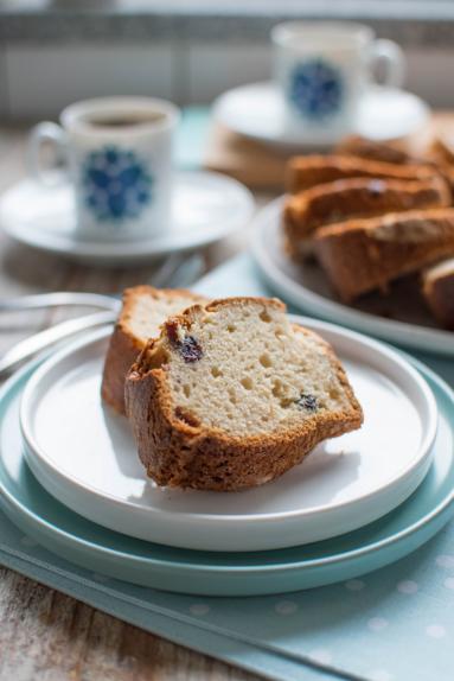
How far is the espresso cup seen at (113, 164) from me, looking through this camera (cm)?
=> 79.6 cm.
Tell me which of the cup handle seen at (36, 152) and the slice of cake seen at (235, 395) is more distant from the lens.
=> The cup handle.
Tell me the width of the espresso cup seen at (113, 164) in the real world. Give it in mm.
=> 72 mm.
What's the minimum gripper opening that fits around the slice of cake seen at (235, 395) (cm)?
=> 8.1 cm.
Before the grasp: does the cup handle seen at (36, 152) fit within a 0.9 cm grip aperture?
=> No.
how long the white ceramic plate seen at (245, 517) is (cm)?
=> 14.8 cm.
